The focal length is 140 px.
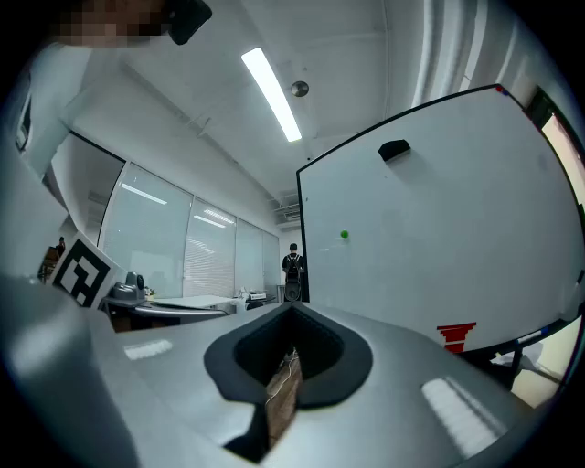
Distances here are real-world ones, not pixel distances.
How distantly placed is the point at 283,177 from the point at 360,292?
10.746 ft

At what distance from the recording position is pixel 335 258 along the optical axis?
54.7 centimetres

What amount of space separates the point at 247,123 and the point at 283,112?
0.97 m

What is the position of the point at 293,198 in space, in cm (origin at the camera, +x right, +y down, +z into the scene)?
(2.6, -101.0, 398.6)

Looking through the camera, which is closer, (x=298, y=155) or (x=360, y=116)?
(x=360, y=116)

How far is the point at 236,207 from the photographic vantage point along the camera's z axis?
9.491 ft

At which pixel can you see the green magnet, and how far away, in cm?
(343, 234), 53.5 cm

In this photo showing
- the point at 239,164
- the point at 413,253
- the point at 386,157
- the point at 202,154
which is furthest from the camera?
the point at 239,164

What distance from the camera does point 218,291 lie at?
7.225 feet

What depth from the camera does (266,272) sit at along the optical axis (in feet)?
11.72

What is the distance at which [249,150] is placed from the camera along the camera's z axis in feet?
7.97

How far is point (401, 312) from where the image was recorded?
13.36 inches

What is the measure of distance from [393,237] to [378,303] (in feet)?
0.75

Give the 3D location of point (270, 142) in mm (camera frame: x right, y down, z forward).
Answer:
(-426, -1698, 2290)

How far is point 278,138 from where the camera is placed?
7.291 ft

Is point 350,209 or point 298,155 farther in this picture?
point 298,155

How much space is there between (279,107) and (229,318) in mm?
1879

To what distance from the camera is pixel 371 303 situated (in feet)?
1.36
